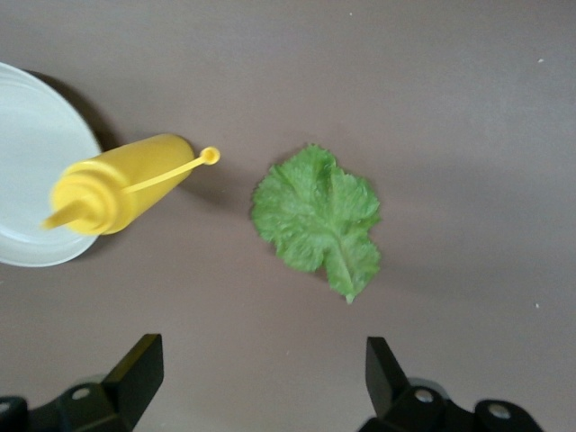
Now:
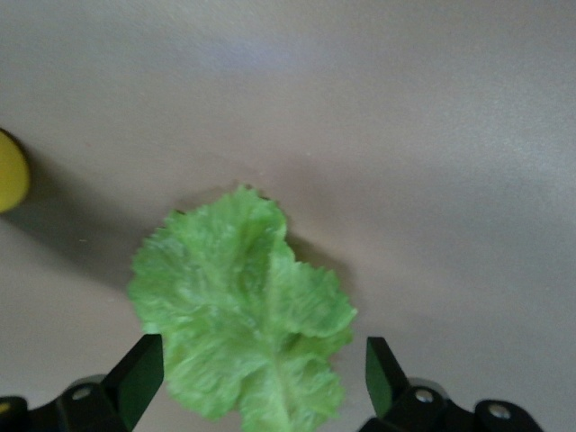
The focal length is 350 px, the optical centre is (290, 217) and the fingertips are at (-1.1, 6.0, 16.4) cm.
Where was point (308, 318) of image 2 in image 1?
[355, 207]
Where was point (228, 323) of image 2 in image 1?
[309, 224]
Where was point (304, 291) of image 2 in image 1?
[351, 190]
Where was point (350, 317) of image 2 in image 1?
[377, 205]
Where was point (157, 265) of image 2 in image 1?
[268, 196]
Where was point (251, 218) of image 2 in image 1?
[317, 159]
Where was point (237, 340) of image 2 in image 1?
[316, 231]
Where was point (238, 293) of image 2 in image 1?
[314, 203]
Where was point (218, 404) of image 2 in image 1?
[313, 264]
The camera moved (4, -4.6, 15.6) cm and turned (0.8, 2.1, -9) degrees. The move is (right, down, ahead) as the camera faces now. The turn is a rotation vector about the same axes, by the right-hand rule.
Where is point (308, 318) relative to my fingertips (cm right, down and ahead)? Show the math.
In image 1: (355, 207)
Lens distortion: small
Corrected for the turn = (355, 207) rotated by (-0.8, -2.1, 9) degrees = (342, 221)
Shift in y = 221 - 318 = -97 px
Pixels from centre = 221 - 217 = 4 px
Depth = (focal length * move down - pixels from centre * move ahead) / shift = (350 * (-4.6) - 4 * 15.6) / (-97) = (-1610 - 62.4) / (-97) = -1672.4 / (-97) = 17.2 cm
Right of the camera = (x - centre x) * depth / focal length = (308 - 290) * 17.2 / 350 = 0.9 cm
Down from the camera = (y - centre y) * depth / focal length = (318 - 217) * 17.2 / 350 = 5.0 cm
From the fingertips = (right, down, depth) - fingertips = (0.9, 5.0, 17.2) - (-1.1, 6.0, 16.4) = (2.0, -1.0, 0.8) cm
Would the fingertips close on that exact spot? maybe
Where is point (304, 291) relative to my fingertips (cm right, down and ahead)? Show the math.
In image 1: (351, 190)
Lens distortion: small
Corrected for the turn = (351, 190) rotated by (-0.8, -2.1, 9) degrees = (341, 204)
Shift in y = 204 - 291 = -87 px
Pixels from centre = 204 - 217 = -13 px
Depth = (focal length * move down - pixels from centre * move ahead) / shift = (350 * (-4.6) - (-13) * 15.6) / (-87) = (-1610 - (-202.8)) / (-87) = -1407.2 / (-87) = 16.2 cm
Right of the camera = (x - centre x) * depth / focal length = (304 - 290) * 16.2 / 350 = 0.6 cm
Down from the camera = (y - centre y) * depth / focal length = (291 - 217) * 16.2 / 350 = 3.4 cm
From the fingertips = (right, down, depth) - fingertips = (0.6, 3.4, 16.2) - (-1.1, 6.0, 16.4) = (1.7, -2.6, -0.2) cm
Would the fingertips close on that exact spot? no
